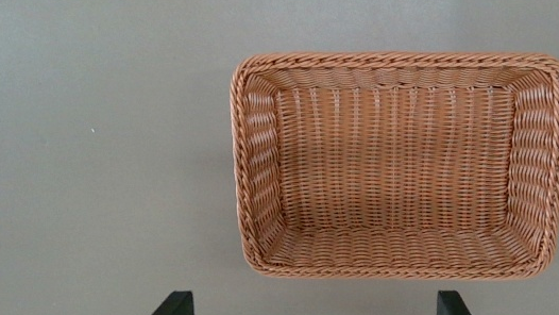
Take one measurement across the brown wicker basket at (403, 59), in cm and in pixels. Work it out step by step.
True span ≈ 23.8 cm
Opposite edges: (398, 277), (399, 52)
Span in pixels = √((399 - 398)² + (277 - 52)²) = 225 px
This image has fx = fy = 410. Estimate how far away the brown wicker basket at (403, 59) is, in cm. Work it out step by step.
Depth = focal length · true span / span in pixels = 410 · 23.8 / 225 = 43.4 cm
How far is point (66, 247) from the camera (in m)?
0.526
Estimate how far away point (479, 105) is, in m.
0.470
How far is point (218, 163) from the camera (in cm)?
49.9
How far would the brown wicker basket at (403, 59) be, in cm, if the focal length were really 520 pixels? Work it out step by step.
Depth = focal length · true span / span in pixels = 520 · 23.8 / 225 = 55.0 cm
